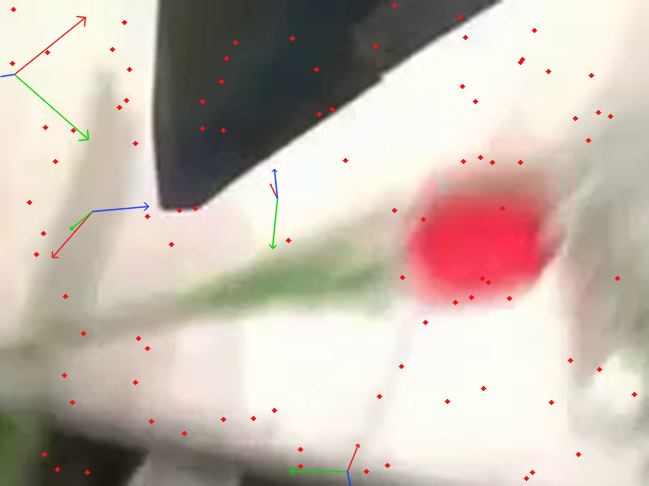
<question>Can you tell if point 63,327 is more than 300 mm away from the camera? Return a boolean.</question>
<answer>True</answer>
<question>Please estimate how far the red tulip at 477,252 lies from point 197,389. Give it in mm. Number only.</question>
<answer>171</answer>
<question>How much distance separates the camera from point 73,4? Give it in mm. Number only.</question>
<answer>343</answer>
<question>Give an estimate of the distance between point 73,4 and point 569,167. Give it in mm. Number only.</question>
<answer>173</answer>
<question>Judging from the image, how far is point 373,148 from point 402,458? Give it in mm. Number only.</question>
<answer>196</answer>
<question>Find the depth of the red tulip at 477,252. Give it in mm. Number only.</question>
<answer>381</answer>
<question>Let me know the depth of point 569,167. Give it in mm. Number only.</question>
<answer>384</answer>
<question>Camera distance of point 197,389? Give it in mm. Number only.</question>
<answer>496</answer>
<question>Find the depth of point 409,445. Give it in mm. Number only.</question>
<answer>514</answer>
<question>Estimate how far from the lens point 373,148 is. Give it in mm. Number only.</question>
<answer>381</answer>
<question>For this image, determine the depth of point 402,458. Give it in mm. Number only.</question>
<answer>522</answer>
